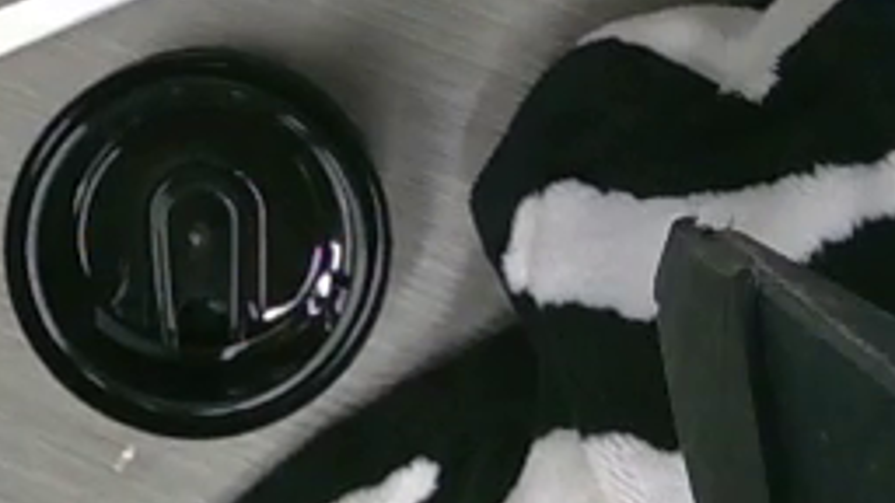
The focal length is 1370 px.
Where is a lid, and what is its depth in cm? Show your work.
Position in the image: (201, 218)
Edge pixels: (197, 54), (197, 434)
Size in pixels = 434 - 54 = 380 px
Physical size: about 8.9 cm
Depth = focal length * physical size / size in pixels = 1370 * 8.9 / 380 = 32.1 cm
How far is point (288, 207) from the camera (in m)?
0.33
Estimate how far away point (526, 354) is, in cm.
32.0
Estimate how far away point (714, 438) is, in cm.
13.6
